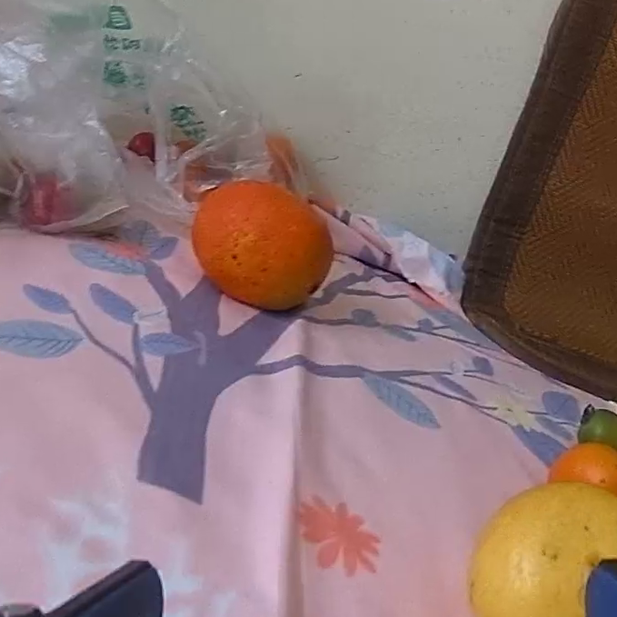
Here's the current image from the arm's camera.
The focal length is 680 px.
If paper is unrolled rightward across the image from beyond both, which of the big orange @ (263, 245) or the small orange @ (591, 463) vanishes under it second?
The small orange.
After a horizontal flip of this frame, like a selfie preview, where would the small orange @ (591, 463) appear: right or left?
Left.
